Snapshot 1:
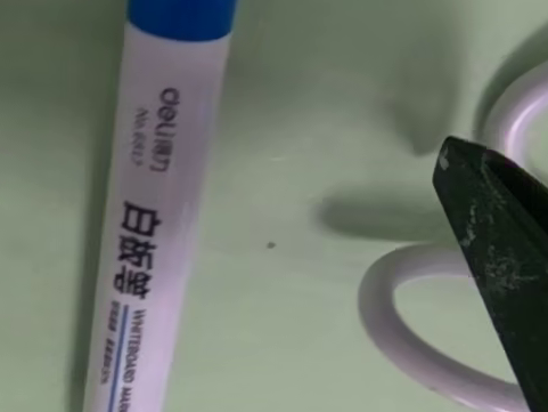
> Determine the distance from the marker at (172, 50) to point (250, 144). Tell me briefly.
1.3 inches or so.
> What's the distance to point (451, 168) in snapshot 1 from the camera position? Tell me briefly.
The camera is 5.2 inches from point (451, 168) in snapshot 1.
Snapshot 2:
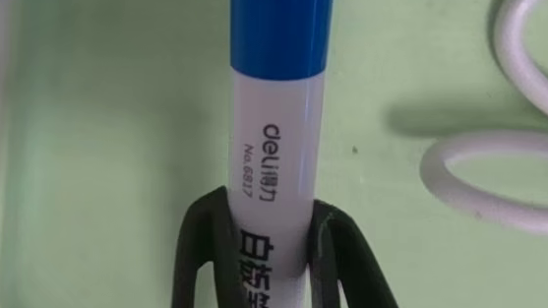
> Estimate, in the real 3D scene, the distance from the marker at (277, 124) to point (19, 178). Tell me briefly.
It's about 3.1 inches.
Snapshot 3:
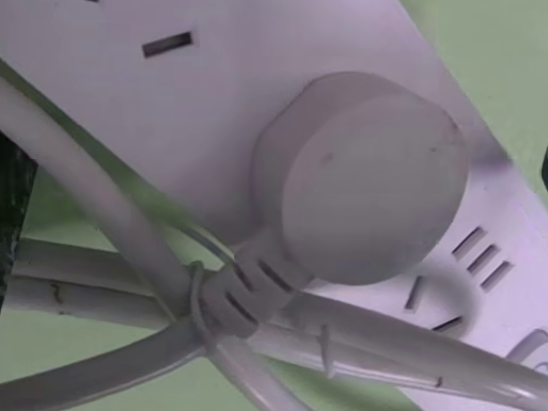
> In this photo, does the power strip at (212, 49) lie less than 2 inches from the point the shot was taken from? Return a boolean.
false
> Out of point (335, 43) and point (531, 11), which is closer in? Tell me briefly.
point (335, 43)
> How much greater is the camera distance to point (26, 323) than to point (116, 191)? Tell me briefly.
1.4 inches.
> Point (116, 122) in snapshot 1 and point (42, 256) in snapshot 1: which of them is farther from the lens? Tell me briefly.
point (42, 256) in snapshot 1
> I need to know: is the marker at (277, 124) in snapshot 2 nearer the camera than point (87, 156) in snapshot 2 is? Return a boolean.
true
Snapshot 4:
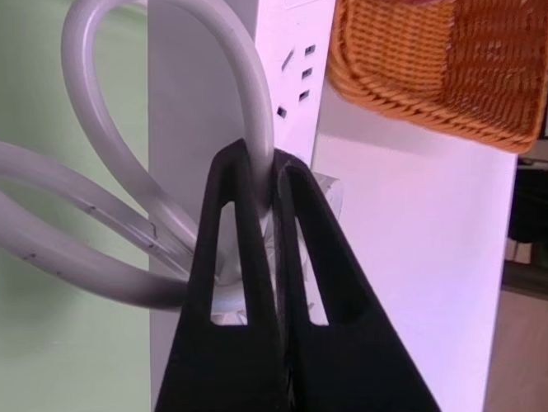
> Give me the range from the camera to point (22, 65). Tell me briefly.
Approximately 9.3 inches.
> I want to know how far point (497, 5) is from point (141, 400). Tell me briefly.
That's roughly 17.1 inches.
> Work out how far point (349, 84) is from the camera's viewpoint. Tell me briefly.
Point (349, 84) sits about 11.7 inches away.
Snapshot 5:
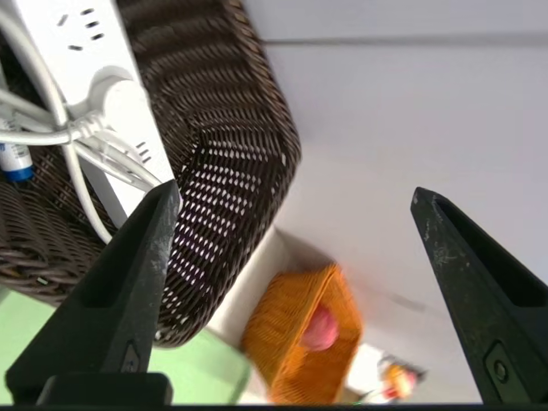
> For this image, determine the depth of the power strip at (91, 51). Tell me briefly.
The depth is 7.8 inches.
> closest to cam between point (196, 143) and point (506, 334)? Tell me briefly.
The closer one is point (506, 334).
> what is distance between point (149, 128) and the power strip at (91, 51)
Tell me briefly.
Best guess: 2.3 inches.
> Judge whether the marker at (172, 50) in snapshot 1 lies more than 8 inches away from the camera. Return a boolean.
false
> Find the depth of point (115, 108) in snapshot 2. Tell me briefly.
Somewhere near 6.3 inches.
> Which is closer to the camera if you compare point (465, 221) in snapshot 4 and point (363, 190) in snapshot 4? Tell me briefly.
It looks like point (363, 190) in snapshot 4 is nearer.
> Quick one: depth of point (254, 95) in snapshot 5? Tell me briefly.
Somewhere near 10.9 inches.
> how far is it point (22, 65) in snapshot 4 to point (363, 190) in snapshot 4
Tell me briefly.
Somewhere around 11.8 inches.
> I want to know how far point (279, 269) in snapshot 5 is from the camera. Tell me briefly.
That's 22.3 inches.
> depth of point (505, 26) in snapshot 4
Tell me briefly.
Somewhere near 18.8 inches.
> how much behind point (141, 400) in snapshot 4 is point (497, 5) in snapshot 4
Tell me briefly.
Close to 6.8 inches.
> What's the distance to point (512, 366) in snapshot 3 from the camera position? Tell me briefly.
It's about 4.9 inches away.
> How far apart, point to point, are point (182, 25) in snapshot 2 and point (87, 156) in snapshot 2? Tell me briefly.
About 1.6 inches.
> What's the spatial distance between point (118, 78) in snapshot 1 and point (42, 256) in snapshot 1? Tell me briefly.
Roughly 1.6 inches.
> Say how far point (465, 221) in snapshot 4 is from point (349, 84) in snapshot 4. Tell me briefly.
Roughly 14.2 inches in a straight line.
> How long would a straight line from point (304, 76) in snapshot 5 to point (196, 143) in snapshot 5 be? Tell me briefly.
Best guess: 5.0 inches.
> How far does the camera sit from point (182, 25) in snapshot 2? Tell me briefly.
6.1 inches, roughly.
